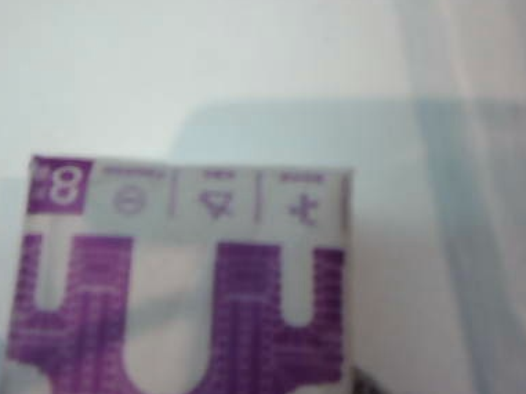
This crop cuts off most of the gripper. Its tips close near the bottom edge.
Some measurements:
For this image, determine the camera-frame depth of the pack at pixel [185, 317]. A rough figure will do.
About 4 inches

